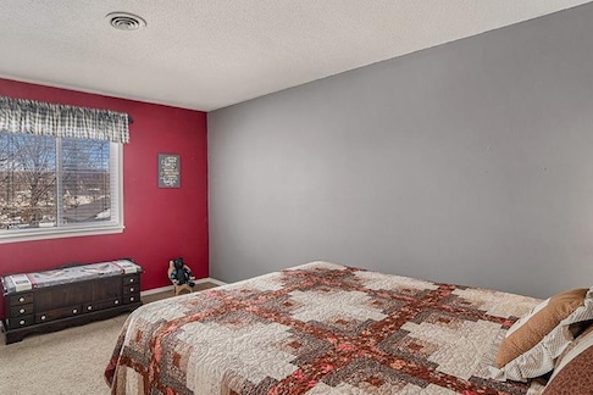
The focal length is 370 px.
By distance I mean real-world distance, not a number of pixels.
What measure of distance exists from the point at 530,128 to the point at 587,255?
0.93 m

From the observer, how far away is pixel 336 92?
385 cm

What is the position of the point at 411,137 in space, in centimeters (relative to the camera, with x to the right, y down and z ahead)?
(102, -54, 334)

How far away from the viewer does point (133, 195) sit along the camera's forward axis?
179 inches

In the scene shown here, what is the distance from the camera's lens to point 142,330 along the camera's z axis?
183 centimetres

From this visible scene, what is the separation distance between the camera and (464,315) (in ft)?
6.46

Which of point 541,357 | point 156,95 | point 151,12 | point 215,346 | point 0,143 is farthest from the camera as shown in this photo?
point 156,95

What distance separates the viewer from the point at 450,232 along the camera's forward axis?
3.14 metres

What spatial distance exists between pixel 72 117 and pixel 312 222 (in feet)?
9.60

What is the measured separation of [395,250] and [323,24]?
204 centimetres

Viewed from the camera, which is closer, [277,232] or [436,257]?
[436,257]

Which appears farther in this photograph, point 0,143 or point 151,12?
point 0,143

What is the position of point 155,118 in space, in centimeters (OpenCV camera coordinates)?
(-188, -105, 477)

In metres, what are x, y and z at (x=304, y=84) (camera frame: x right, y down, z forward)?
(0.08, -1.27, 4.13)

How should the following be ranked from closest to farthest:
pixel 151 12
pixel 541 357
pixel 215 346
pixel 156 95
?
pixel 541 357 → pixel 215 346 → pixel 151 12 → pixel 156 95

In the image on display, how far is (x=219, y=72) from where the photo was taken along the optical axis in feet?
11.8

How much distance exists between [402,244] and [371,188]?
1.97 ft

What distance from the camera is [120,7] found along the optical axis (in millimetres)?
2271

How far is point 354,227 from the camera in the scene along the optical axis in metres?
3.75

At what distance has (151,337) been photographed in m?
1.75

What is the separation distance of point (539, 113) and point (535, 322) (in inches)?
72.6

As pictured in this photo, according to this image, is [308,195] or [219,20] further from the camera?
[308,195]

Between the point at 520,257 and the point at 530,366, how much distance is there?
68.3 inches
